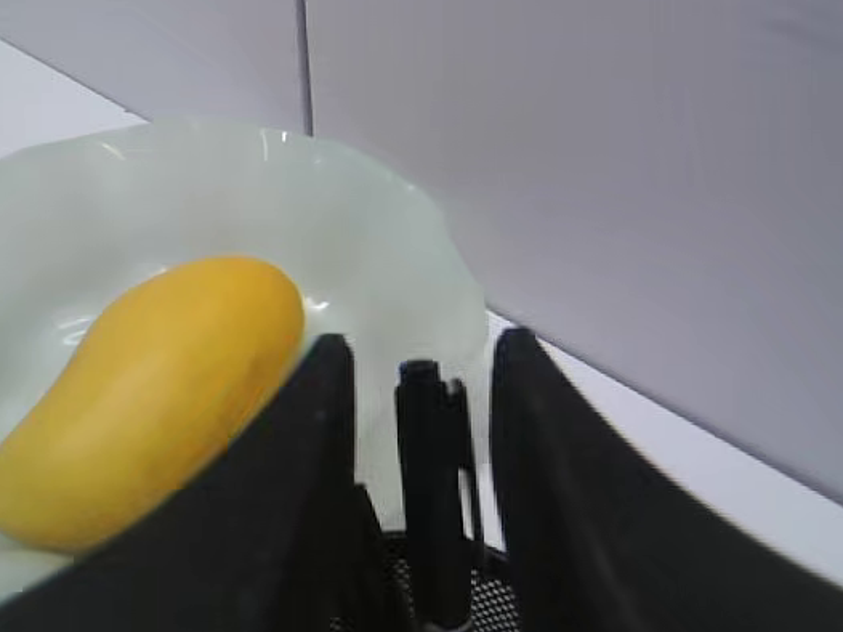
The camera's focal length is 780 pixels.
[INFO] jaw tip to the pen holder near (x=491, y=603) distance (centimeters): 12.3
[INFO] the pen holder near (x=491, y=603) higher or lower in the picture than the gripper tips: lower
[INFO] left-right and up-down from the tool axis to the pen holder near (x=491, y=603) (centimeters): 1.8 right; 10.9 down
